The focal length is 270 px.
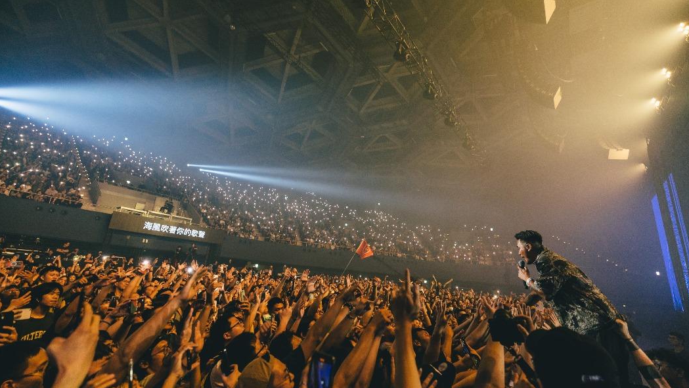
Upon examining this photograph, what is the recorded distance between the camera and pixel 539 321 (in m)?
4.09

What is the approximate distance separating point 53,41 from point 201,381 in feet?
55.0

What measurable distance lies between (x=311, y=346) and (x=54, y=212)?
16619 mm

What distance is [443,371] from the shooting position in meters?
2.06

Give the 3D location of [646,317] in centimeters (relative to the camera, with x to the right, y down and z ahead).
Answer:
(1954, 801, 1722)

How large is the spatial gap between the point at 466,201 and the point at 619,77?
68.7ft

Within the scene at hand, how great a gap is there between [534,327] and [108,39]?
17.4m

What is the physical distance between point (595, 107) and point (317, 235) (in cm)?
1988

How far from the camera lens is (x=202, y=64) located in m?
13.8

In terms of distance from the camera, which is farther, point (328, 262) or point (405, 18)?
point (328, 262)

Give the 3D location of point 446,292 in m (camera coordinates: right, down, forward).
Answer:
(4.64, 4.51, 12.17)

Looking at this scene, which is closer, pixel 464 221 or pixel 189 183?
pixel 189 183

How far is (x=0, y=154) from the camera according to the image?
42.5ft

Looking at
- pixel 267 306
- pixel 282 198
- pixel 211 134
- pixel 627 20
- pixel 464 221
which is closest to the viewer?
pixel 267 306

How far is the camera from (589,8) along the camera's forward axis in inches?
343

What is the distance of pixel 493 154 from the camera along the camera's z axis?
20.6m

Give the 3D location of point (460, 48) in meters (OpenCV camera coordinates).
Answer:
(5.07, -6.32, 11.66)

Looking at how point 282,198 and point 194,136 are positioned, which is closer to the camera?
point 194,136

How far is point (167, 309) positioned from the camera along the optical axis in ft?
6.55

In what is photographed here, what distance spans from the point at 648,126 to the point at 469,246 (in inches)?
788

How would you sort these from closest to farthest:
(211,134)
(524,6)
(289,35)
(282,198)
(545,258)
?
(545,258) → (524,6) → (289,35) → (211,134) → (282,198)

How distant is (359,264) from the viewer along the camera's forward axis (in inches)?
889

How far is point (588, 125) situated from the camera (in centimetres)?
1346
